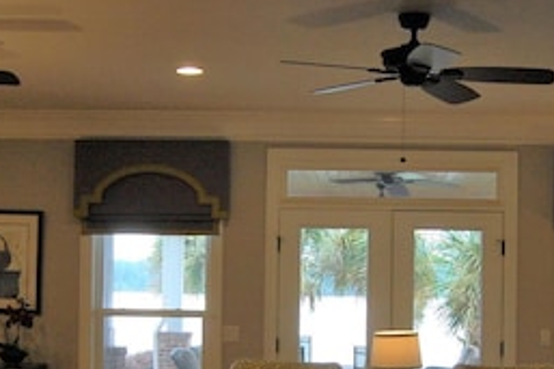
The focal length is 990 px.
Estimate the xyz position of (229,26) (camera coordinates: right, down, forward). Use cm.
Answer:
(-22, -73, 478)

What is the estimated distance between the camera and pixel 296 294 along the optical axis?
7.24 metres

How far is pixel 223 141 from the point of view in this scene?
729cm

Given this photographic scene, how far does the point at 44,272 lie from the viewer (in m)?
7.39

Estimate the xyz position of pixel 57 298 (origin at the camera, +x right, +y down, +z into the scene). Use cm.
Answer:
(-162, 85, 737)

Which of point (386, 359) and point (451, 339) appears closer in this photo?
point (386, 359)

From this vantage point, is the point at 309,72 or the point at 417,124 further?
the point at 417,124

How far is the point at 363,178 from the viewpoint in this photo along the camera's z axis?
23.9 ft

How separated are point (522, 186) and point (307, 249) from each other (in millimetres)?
1635

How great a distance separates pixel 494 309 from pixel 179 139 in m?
2.60

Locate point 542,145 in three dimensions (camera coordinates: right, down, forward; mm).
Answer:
(1928, -279, 7207)

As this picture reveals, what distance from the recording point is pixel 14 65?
581 cm

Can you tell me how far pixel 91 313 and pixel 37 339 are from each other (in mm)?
442

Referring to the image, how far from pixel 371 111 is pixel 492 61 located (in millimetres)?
1704

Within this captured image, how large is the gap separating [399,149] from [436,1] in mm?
3107

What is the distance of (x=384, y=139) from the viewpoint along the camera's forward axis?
726 centimetres

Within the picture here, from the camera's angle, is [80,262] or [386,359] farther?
[80,262]

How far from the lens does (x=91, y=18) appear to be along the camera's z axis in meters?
4.68

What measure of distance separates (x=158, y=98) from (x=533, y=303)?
3.04 m

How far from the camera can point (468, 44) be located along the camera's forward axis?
16.5ft

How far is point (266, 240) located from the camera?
286 inches
